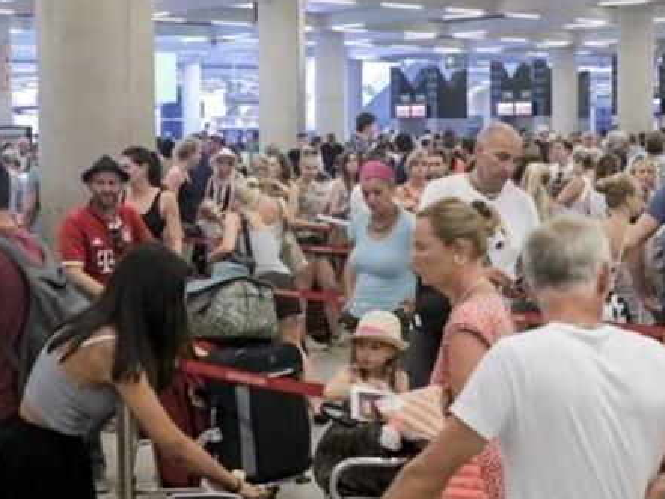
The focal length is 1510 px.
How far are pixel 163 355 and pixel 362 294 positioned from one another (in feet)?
11.0

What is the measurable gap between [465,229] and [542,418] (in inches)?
52.1

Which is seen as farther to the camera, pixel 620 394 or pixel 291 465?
pixel 291 465

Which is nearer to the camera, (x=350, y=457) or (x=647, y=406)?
(x=647, y=406)

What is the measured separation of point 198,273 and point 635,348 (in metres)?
9.13

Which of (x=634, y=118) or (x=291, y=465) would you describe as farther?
(x=634, y=118)

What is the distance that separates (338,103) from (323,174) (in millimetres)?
24577

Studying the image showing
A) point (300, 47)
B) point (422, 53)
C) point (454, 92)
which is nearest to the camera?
point (300, 47)

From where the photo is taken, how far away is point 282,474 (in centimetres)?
631

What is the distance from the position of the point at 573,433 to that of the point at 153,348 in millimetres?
1660

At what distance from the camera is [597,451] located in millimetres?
2706

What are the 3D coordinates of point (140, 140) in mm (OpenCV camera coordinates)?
(-1529, -867, 12090)

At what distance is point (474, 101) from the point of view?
219ft

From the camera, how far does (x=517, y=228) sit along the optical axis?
6.89m

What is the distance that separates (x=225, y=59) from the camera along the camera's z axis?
65.4 metres

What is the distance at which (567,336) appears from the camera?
273 cm

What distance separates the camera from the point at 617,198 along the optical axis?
8355mm

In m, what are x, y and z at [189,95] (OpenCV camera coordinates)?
(-6.21, -6.68, 65.68)

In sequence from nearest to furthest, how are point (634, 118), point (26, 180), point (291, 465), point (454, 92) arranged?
point (291, 465) < point (26, 180) < point (634, 118) < point (454, 92)

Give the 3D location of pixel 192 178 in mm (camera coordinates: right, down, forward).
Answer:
(-1323, -669, 14280)

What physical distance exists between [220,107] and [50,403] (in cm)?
7350

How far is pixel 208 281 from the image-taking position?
22.7ft

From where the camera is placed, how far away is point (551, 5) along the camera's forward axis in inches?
1355
